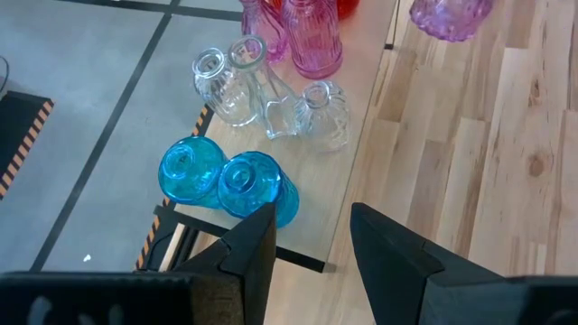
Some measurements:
If you want to line up with the teal vases at pixel (x=222, y=181), is it a left or a right move?
(A) left
(B) right
A
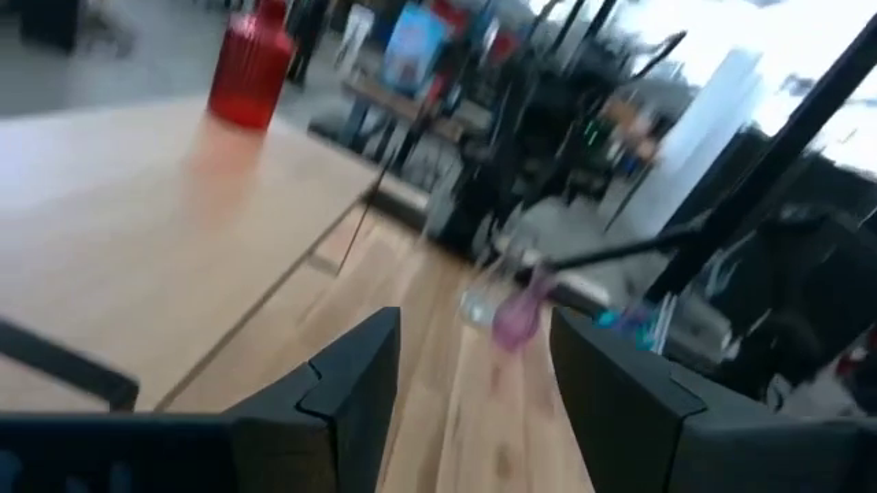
If you want to line up with the red bottle vase at pixel (x=252, y=69), is it a left or a right move?
(A) left
(B) right
A
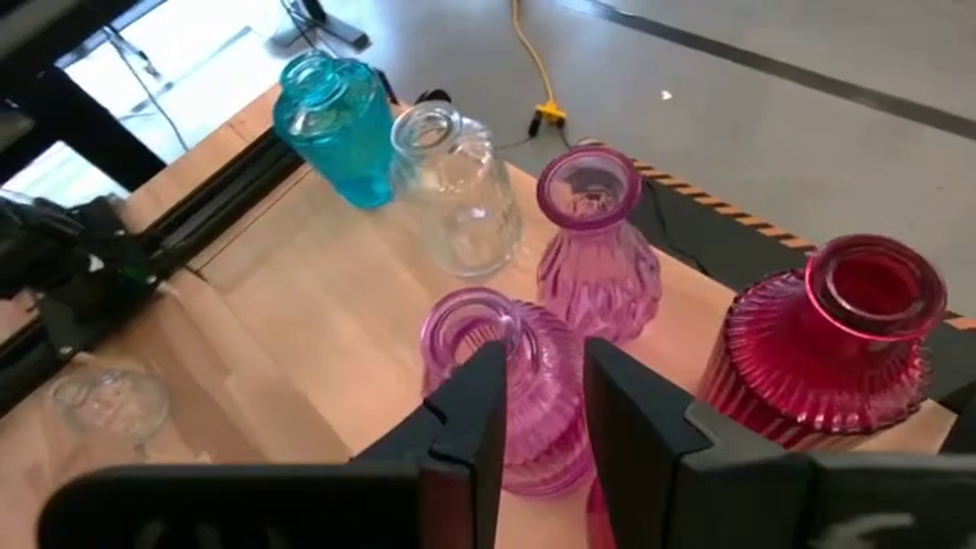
If you want to line up with the red vase at pixel (x=847, y=327), is it a left or a right move?
(A) right
(B) left
A
